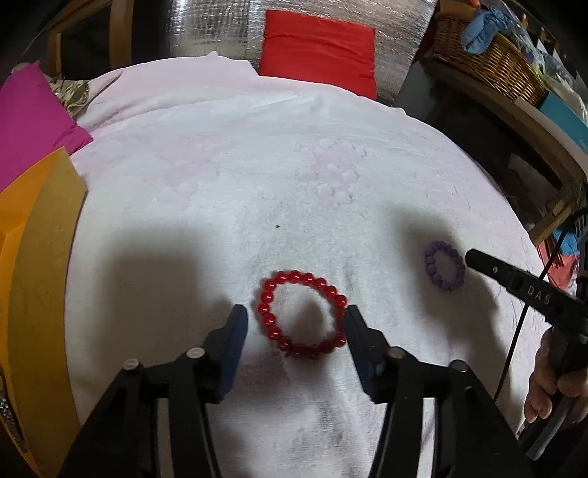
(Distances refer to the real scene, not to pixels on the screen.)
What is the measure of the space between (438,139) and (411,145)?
0.218 metres

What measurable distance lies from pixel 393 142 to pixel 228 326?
391mm

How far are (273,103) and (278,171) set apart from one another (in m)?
0.228

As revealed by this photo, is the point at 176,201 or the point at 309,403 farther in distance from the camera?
the point at 176,201

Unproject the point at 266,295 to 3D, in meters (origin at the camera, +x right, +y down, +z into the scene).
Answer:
(-0.018, 0.028, 0.144)

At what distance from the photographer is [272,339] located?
0.132 m

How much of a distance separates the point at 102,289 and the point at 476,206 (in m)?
0.501

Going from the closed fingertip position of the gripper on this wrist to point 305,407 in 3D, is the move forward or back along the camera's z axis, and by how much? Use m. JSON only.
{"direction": "back", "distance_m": 0.021}

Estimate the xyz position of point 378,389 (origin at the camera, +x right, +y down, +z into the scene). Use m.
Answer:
(0.030, 0.049, 0.065)

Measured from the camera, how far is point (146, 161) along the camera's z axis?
208mm

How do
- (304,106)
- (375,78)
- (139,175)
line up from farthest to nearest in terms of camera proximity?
(375,78)
(304,106)
(139,175)

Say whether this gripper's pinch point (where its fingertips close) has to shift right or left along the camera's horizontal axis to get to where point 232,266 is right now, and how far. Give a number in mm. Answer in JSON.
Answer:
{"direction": "left", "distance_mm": 43}

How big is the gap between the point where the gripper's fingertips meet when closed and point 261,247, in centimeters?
6.0

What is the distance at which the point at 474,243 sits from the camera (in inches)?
8.88

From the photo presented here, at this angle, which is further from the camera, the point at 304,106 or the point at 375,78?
the point at 375,78

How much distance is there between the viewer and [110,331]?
0.109m

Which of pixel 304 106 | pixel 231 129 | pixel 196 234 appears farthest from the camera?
pixel 304 106

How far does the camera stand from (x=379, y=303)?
0.157 metres

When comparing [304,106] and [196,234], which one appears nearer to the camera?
[196,234]

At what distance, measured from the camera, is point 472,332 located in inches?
6.02

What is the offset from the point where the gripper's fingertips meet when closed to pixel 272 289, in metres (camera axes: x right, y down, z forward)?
(-0.014, -0.010, 0.019)

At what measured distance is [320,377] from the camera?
0.401 feet

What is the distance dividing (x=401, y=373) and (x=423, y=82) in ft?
3.820

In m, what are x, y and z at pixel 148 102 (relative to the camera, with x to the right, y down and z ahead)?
(-0.291, -0.301, 0.306)

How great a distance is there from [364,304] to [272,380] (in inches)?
3.25

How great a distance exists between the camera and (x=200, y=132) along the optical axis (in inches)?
10.03

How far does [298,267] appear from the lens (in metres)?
0.165
